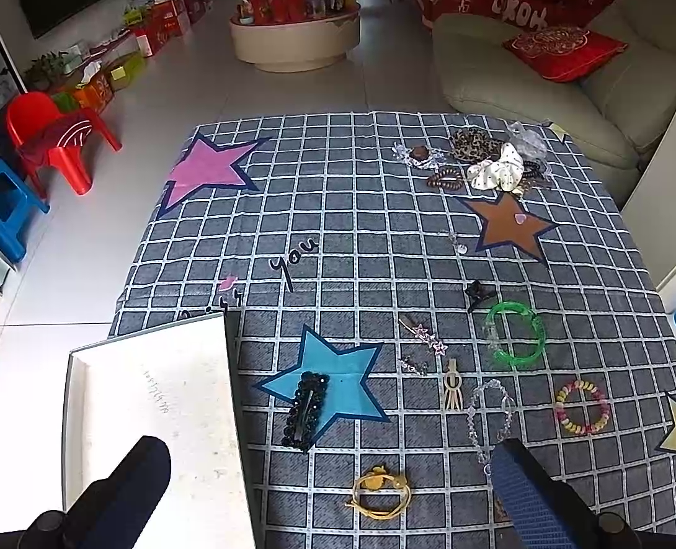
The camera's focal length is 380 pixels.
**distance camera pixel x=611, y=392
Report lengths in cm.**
35.0 cm

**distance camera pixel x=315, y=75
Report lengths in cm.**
203.9 cm

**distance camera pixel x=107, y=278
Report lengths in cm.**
121.7 cm

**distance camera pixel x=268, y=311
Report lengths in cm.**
43.3 cm

